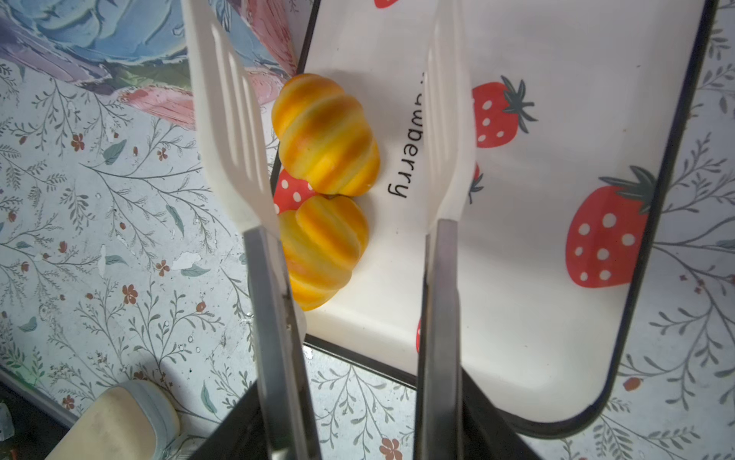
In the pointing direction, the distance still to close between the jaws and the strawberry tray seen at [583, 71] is 146 mm.
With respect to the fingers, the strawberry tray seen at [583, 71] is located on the right.
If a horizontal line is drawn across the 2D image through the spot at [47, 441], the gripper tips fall above it.
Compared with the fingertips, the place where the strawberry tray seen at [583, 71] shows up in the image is higher.
